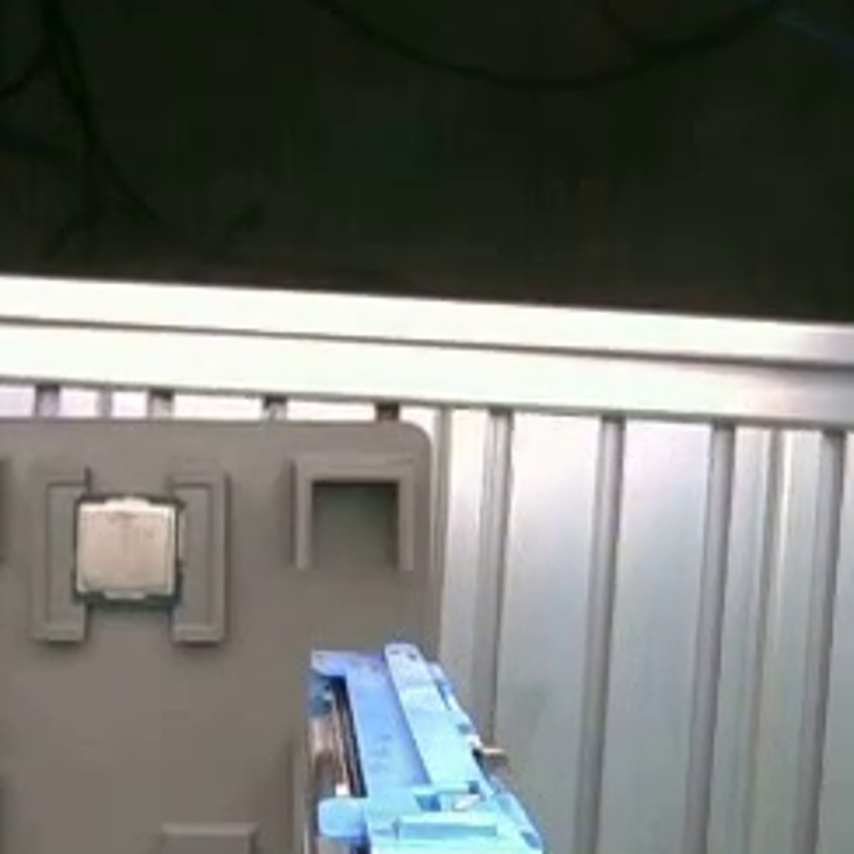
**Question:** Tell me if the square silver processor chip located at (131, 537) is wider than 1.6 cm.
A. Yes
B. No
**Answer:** A

